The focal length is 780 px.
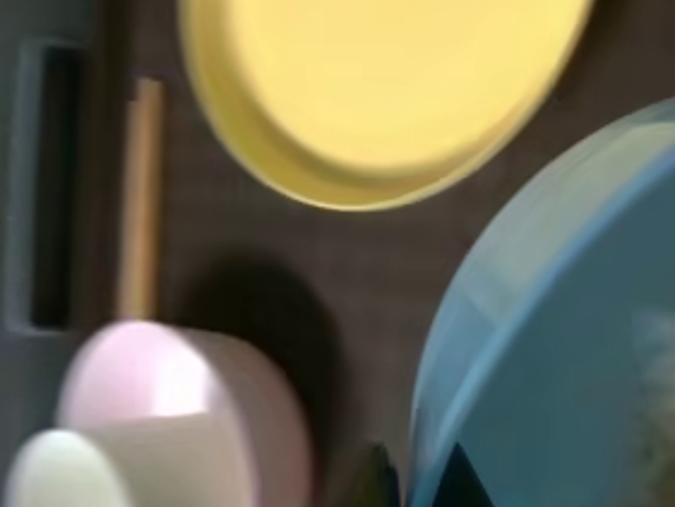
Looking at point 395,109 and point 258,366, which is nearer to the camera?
point 395,109

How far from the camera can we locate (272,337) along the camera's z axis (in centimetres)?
33.5

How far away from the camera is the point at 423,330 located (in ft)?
0.94

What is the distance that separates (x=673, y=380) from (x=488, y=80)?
143 millimetres

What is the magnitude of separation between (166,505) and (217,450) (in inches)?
1.28

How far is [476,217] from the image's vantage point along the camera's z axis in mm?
268

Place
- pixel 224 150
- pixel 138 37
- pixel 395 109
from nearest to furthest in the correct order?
pixel 395 109 < pixel 224 150 < pixel 138 37

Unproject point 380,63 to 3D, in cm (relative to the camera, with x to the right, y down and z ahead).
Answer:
(1.6, -7.1, 28.7)

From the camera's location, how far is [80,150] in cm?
41.5

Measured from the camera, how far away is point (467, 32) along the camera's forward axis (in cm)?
26.4

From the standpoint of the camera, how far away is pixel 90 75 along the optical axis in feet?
1.34

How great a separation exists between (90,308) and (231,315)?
0.348 ft

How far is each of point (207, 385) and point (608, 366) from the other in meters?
0.20

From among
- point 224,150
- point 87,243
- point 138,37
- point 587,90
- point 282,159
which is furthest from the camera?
point 87,243

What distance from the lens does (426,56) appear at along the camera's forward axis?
0.904 feet

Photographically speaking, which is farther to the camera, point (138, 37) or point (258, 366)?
point (138, 37)

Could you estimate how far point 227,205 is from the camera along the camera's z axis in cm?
34.8

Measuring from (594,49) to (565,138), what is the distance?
2.9 centimetres

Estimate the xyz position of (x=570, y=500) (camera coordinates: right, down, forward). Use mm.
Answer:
(41, 44, 136)

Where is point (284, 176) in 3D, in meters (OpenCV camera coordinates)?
(-0.020, -0.030, 0.306)

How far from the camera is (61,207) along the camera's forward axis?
1.376 ft

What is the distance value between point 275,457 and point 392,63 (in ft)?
0.50

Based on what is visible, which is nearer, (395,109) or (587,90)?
(587,90)
